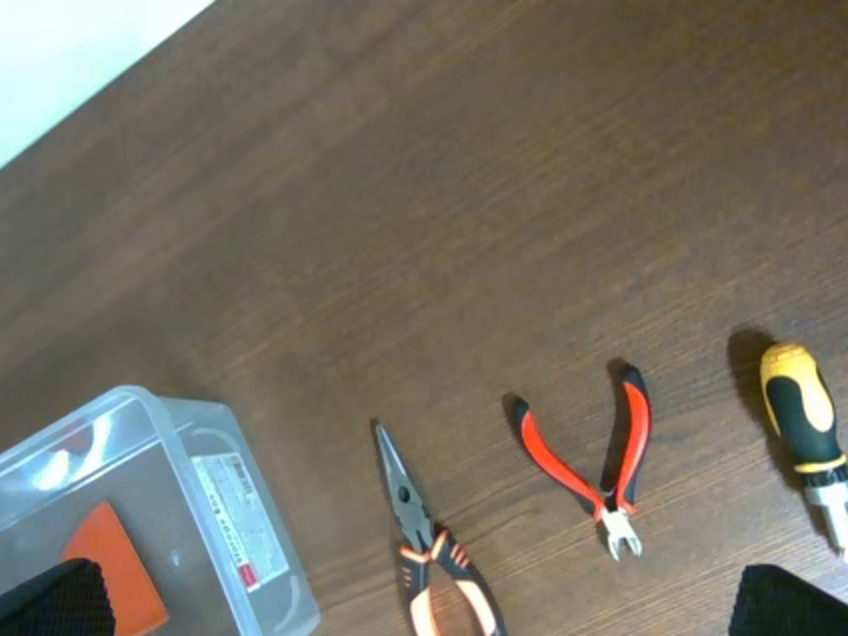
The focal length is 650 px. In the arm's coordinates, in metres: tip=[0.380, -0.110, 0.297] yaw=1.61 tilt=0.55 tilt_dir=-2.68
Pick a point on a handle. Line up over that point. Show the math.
Handle: at (797, 397)
Where the gripper would land: (548, 452)
Gap right in the image ≈ 0.127 m
Gap up in the image ≈ 0.032 m
Image right, in the arm's axes = (cos(yaw), sin(yaw)) = (cos(1.61), sin(1.61)) = (-0.039, 0.999)
Image up, in the arm's axes = (-sin(yaw), cos(yaw)) = (-0.999, -0.039)
Move = gap right × image right + gap up × image up = 0.127 × (-0.039, 0.999) + 0.032 × (-0.999, -0.039) = (-0.037, 0.126) m
New position = tip + move = (0.380, -0.110) + (-0.037, 0.126) = (0.343, 0.016) m
Distance to move = √((-0.037)² + 0.126²) = 0.131 m
Lined up before the move (within 0.02 m)? 0.131 ≥ 0.02, so no
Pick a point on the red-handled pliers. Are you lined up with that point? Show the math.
Red-handled pliers: at (615, 501)
Where the gripper would land: (548, 452)
Gap right in the image ≈ 0.037 m
Gap up in the image ≈ -0.026 m
Image right, in the arm's axes = (cos(yaw), sin(yaw)) = (cos(1.61), sin(1.61)) = (-0.039, 0.999)
Image up, in the arm's axes = (-sin(yaw), cos(yaw)) = (-0.999, -0.039)
Move = gap right × image right + gap up × image up = 0.037 × (-0.039, 0.999) + (-0.026) × (-0.999, -0.039) = (0.025, 0.038) m
New position = tip + move = (0.380, -0.110) + (0.025, 0.038) = (0.405, -0.072) m
Distance to move = √(0.025² + 0.038²) = 0.045 m
Lined up (within 0.02 m)? 0.045 ≥ 0.02, so no
